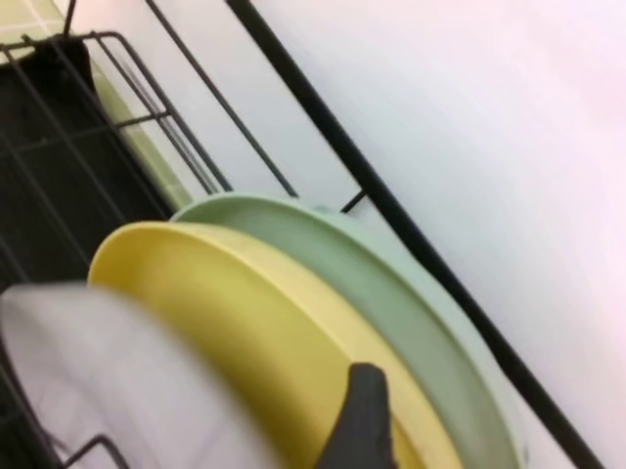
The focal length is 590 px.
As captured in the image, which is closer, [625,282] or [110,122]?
[625,282]

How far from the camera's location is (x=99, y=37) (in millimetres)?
387

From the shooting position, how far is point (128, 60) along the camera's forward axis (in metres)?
0.40

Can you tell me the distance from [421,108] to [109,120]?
21.1 cm

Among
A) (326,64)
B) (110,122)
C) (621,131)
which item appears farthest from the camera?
(110,122)

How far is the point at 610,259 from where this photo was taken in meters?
0.22

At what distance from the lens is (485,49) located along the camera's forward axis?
0.759ft

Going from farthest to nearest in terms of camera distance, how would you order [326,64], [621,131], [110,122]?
[110,122]
[326,64]
[621,131]

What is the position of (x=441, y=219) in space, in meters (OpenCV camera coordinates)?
(0.061, -0.014, 0.262)

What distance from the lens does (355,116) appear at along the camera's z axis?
278 millimetres

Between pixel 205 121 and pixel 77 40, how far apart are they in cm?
10.5

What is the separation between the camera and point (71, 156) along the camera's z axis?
0.35 meters

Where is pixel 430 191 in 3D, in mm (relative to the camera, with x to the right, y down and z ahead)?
(56, -26, 261)

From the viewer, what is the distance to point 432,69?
24.7 centimetres

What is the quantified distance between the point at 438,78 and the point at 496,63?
25 mm

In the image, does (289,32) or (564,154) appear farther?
(289,32)

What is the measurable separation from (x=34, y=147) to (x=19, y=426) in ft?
0.52

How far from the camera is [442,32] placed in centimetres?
24.1

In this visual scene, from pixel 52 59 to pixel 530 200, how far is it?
302 mm

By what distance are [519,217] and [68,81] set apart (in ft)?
0.95

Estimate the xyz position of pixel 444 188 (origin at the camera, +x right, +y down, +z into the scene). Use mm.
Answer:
(61, -28, 256)

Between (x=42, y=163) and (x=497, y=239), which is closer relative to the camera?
(x=497, y=239)

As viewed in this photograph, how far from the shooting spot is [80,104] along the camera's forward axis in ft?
1.24
